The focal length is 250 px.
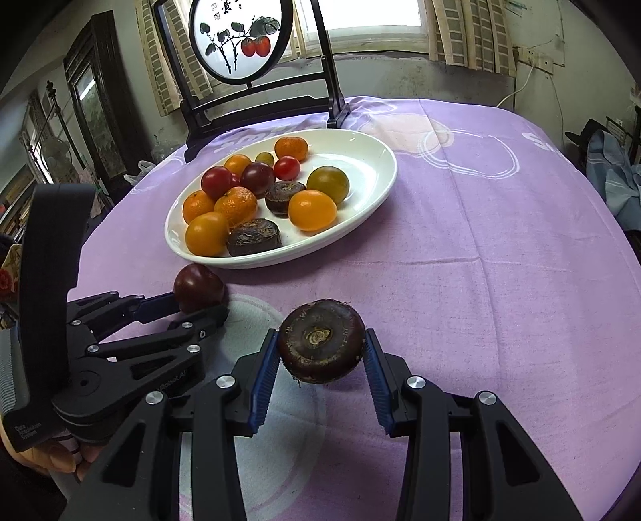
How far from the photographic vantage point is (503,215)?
7.31 inches

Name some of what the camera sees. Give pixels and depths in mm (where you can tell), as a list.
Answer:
- purple tablecloth [480, 261]: 164 mm
- dark brown water chestnut [321, 341]

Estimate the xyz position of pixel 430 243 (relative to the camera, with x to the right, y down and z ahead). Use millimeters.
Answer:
(87, -24, 185)

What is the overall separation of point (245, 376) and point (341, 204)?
18.3cm

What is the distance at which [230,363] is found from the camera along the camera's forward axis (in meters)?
0.152

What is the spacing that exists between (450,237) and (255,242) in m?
0.156

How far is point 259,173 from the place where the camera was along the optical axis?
0.789ft

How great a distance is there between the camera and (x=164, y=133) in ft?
3.707

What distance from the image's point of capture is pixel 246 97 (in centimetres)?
92.2

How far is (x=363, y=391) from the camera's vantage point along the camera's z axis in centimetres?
12.8

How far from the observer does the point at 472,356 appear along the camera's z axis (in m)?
0.124

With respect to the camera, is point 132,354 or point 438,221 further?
point 438,221

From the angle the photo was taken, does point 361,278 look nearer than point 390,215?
Yes

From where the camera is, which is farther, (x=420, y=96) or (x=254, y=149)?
(x=420, y=96)

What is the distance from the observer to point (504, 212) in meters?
0.187

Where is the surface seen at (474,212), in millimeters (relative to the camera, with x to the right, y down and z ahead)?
(144, -58, 196)

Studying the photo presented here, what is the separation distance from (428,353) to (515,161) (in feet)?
0.981

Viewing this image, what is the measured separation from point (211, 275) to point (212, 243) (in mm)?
27
